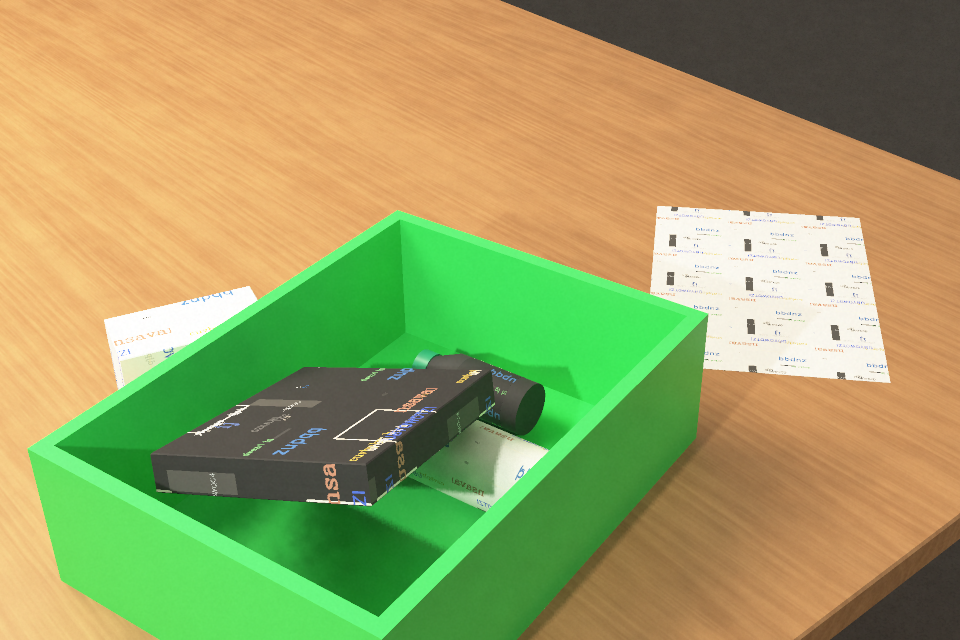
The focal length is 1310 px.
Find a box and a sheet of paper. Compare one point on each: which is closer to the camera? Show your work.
Box: at (326, 435), depth ≈ 85.6 cm
Sheet of paper: at (773, 290), depth ≈ 124.8 cm
Compare the depths: 85.6 < 124.8
Closer to the camera: box
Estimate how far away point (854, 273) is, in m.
1.272
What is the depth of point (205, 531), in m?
0.796
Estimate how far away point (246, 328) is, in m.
0.999
